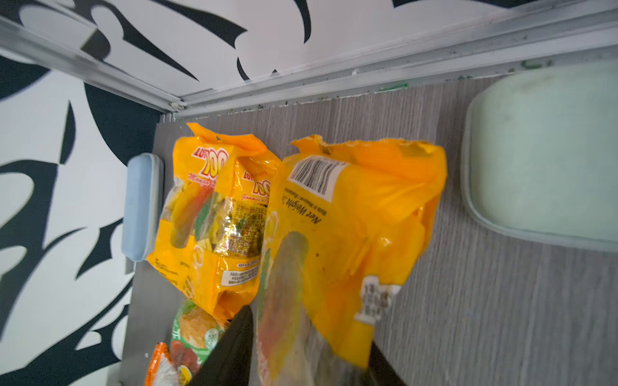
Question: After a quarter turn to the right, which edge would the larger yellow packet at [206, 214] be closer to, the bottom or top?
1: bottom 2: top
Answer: 2

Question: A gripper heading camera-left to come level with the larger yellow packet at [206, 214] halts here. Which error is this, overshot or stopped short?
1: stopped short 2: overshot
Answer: 1

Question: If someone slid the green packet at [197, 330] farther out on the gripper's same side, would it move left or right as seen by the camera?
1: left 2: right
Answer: 1

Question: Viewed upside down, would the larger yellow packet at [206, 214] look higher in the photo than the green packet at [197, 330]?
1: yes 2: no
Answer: 2

